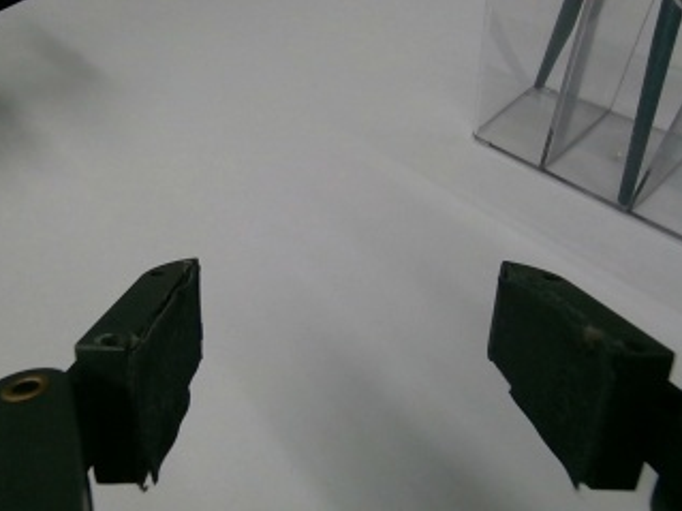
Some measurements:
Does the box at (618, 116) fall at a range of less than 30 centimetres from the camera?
Yep.
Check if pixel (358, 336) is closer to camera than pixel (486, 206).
Yep.
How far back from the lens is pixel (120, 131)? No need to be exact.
30 centimetres.
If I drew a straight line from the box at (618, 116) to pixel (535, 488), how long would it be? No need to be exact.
14 centimetres.
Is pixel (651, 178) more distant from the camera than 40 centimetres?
Nope.
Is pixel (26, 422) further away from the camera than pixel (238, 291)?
Nope.
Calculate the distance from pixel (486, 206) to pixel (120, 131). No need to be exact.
24 centimetres.
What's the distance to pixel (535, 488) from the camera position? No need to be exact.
15 centimetres.
